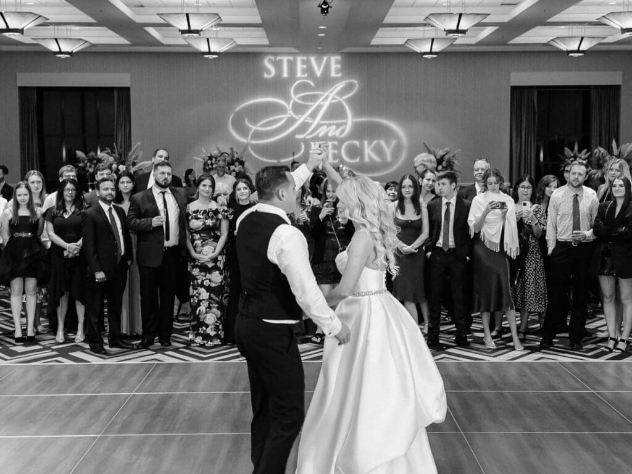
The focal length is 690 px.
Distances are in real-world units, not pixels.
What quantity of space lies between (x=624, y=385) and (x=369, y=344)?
2.68m

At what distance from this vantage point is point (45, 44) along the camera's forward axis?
427 inches

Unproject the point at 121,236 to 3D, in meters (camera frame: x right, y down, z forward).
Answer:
(-1.74, 0.00, 6.21)

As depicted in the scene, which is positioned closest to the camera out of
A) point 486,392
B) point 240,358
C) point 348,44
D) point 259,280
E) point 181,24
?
point 259,280

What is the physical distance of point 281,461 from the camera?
296cm

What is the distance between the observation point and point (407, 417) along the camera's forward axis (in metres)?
3.08

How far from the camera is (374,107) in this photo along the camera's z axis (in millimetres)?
14234

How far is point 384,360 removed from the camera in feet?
10.3

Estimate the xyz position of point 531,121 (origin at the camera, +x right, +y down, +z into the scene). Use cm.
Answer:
(446, -239, 1433)

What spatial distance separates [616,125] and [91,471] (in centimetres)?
1361

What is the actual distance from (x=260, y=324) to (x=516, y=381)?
276 centimetres

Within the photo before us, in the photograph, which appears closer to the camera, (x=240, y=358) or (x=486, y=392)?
(x=486, y=392)

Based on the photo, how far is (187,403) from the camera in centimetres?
454

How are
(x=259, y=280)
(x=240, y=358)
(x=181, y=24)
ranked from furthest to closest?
(x=181, y=24), (x=240, y=358), (x=259, y=280)

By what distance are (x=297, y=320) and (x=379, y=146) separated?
11512mm

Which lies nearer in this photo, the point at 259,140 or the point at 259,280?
the point at 259,280

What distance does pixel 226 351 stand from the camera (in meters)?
6.15

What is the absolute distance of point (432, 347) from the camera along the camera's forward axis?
20.5ft

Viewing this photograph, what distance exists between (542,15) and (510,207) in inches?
233

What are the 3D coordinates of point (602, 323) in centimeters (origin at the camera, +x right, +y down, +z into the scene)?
(306, 92, 740)

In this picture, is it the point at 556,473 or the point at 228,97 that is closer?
the point at 556,473

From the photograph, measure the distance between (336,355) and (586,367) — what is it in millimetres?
2983

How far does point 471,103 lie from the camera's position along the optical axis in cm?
1423
